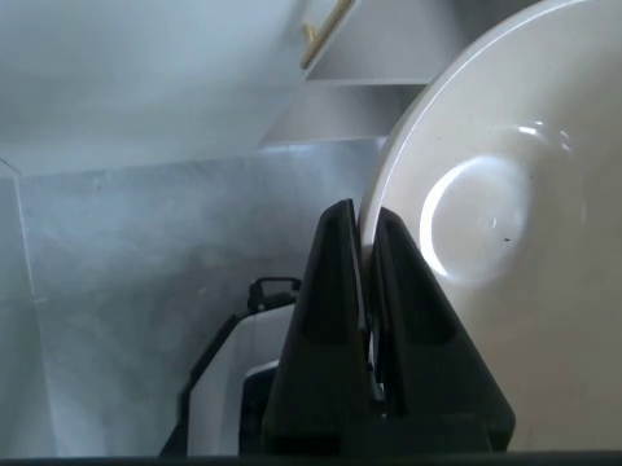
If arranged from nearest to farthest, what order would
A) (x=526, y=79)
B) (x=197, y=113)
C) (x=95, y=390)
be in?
1. (x=526, y=79)
2. (x=197, y=113)
3. (x=95, y=390)

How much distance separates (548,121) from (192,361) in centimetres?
87.5

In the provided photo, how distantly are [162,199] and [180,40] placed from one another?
541mm

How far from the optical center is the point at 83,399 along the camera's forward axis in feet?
2.697

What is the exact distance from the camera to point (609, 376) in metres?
0.143

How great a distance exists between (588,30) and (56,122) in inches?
22.28

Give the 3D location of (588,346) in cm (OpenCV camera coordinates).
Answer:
(10.3, 4.2, 15.0)

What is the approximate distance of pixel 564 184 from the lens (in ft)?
0.520

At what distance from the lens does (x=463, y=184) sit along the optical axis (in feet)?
0.518

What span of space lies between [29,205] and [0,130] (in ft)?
1.103

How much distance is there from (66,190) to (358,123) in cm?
59.6

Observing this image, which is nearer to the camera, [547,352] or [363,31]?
[547,352]

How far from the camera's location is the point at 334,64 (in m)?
0.590

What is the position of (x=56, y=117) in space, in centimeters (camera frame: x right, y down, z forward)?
(-29.7, -13.5, 50.6)

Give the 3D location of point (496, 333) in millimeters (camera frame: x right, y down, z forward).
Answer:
(72, 39, 160)

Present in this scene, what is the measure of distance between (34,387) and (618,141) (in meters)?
0.881

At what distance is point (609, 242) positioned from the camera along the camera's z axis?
0.155 m

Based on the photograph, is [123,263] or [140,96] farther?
[123,263]

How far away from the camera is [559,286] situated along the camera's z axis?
0.524ft

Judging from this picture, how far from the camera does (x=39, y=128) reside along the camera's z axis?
53.0 cm

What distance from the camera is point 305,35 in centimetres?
42.2

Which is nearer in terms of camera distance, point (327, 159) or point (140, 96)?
point (140, 96)

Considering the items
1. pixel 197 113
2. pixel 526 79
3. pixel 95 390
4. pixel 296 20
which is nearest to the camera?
pixel 526 79
